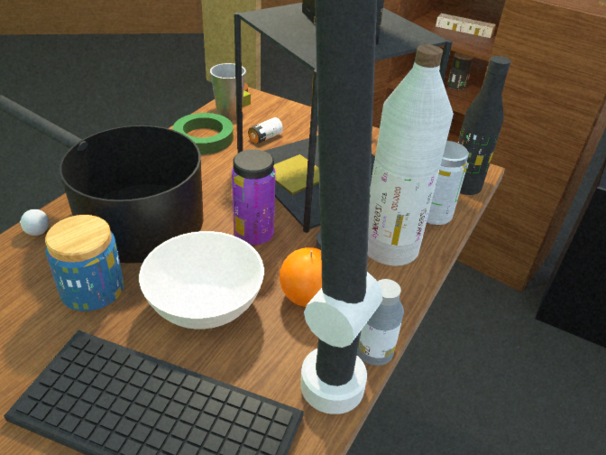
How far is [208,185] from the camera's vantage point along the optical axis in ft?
3.189

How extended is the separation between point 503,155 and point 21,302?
161.4 cm

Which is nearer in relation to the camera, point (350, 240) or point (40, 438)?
point (350, 240)

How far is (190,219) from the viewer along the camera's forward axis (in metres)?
0.831

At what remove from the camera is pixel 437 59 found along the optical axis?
0.671 metres

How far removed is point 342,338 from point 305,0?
547 mm

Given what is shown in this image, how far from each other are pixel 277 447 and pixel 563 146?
153.2 cm

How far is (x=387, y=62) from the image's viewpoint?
202.7 centimetres

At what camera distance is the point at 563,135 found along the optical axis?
1.769 m

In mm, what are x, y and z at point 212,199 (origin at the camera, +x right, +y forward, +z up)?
(-151, 941, 46)

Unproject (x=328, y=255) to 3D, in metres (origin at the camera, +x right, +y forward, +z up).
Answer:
(0.024, 0.522, -0.026)

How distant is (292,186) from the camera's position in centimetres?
96.5

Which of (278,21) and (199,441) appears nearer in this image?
(199,441)

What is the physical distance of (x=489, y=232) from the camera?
210.9 cm

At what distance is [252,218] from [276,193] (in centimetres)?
14.6

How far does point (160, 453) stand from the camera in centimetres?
57.9

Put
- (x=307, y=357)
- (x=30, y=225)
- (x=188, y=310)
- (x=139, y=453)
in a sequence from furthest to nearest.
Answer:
(x=30, y=225)
(x=188, y=310)
(x=307, y=357)
(x=139, y=453)
